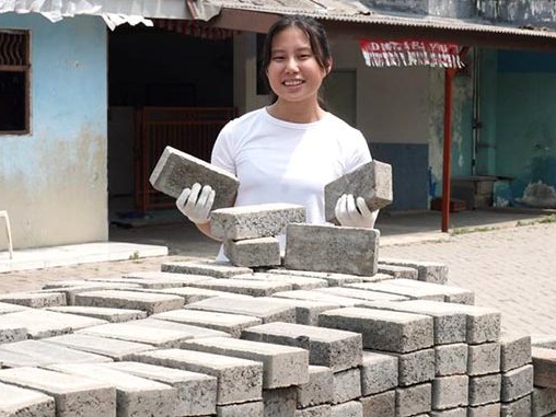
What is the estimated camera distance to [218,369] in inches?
163

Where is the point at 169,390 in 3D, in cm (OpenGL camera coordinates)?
(-33, -55, -395)

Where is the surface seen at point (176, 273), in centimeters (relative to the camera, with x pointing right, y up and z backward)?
(-47, -30, -604)

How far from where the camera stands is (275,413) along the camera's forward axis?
444 centimetres

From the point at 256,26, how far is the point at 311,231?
927cm

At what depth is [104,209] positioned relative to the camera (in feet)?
49.0

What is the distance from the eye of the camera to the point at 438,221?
19528mm

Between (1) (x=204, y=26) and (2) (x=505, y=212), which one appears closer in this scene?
(1) (x=204, y=26)

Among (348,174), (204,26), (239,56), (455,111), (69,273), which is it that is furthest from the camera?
(455,111)

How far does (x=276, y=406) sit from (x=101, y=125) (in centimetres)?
1084

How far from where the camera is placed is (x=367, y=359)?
4.84 meters

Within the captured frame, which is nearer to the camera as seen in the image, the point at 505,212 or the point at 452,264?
the point at 452,264

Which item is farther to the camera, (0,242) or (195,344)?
(0,242)

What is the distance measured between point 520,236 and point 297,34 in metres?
13.0

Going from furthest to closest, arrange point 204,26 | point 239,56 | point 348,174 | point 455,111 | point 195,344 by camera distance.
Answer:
point 455,111, point 239,56, point 204,26, point 348,174, point 195,344

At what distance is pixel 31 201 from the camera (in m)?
14.1

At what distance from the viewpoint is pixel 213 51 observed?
19616mm

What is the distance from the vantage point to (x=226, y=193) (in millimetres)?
5709

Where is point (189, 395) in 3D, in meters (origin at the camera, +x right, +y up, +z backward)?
(-0.28, -0.58, -4.06)

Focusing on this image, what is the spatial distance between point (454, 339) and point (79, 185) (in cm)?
1003

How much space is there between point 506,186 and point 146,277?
17.6m

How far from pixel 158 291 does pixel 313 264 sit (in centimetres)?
72

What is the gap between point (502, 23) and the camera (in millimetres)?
21965
